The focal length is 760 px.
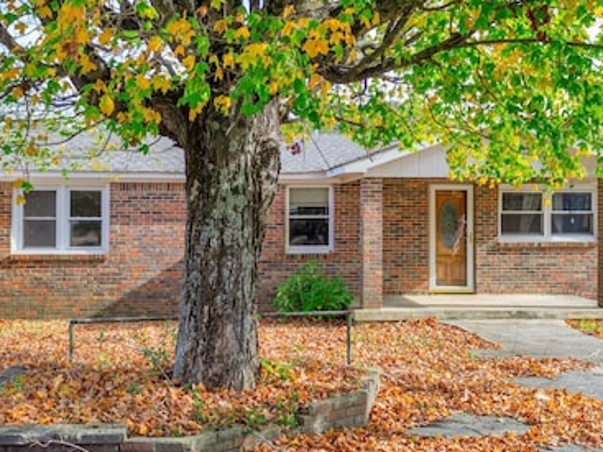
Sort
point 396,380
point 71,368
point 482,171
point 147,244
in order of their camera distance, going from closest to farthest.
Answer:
point 71,368
point 396,380
point 482,171
point 147,244

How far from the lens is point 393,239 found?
670 inches

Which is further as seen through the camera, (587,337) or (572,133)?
(587,337)

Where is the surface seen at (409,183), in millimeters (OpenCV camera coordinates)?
(2423, -960, 16896)

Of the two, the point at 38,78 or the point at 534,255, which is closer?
the point at 38,78

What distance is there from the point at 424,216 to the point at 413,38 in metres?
9.21

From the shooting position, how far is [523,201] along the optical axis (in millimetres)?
17319

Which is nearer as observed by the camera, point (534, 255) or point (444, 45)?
point (444, 45)

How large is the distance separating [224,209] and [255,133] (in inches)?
31.0

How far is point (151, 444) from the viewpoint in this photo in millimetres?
5771

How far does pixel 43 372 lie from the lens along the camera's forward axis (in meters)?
7.83

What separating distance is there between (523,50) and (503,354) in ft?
17.9

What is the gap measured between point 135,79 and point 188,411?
2.87m

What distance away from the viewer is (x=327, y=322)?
15024 millimetres

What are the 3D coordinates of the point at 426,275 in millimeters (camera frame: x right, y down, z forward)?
(2820, 1107, 17170)

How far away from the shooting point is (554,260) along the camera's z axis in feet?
56.7

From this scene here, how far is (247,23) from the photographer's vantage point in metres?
5.38

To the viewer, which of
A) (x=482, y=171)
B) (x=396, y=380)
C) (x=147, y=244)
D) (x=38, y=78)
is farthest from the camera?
(x=147, y=244)

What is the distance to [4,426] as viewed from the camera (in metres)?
5.86

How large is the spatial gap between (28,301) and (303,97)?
11761 millimetres

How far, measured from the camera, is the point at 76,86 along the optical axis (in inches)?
273

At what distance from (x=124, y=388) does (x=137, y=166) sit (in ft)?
29.7

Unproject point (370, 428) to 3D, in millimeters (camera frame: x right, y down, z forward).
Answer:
(654, 1915, 7265)
